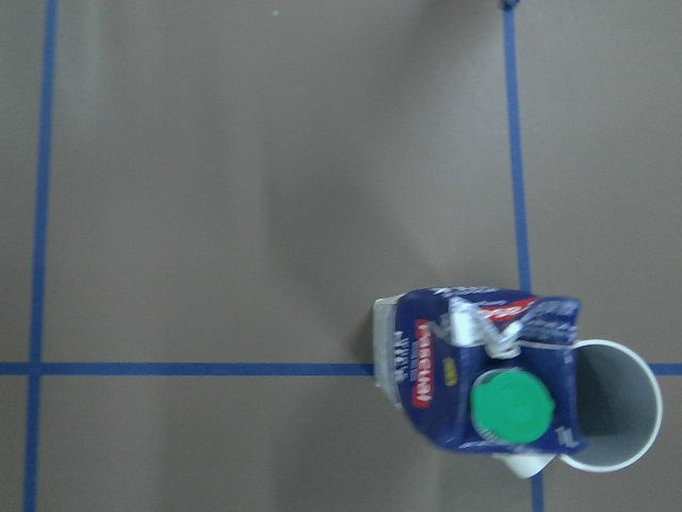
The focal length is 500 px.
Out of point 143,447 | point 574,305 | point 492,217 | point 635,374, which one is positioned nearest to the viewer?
point 574,305

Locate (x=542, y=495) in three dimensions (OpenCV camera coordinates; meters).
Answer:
(0.163, 0.192, 0.401)

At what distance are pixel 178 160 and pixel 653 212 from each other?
411 mm

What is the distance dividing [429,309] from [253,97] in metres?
0.265

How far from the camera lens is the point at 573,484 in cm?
40.3

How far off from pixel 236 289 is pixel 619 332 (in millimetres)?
323

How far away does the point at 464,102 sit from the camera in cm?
43.2

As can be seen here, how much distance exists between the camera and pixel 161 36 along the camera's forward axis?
1.396 feet

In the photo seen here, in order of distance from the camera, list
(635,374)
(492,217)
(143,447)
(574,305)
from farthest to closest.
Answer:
(492,217) → (143,447) → (635,374) → (574,305)

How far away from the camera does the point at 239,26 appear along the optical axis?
1.411 ft

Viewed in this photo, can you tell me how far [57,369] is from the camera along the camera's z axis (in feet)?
1.284

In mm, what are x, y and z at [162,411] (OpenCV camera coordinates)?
(-141, 120, 392)

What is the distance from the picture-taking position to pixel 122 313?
0.398 metres

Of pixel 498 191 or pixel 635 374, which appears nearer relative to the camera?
pixel 635 374

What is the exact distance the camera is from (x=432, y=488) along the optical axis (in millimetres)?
396

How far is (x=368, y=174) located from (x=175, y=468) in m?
0.283

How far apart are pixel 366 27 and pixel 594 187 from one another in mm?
243

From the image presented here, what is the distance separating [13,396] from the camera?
1.271ft

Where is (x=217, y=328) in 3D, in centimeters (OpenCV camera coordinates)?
(-10.0, 5.6, 40.1)

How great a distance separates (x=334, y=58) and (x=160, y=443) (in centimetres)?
34.9

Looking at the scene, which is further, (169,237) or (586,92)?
(586,92)

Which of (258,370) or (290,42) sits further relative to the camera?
(290,42)

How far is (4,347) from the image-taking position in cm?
39.1
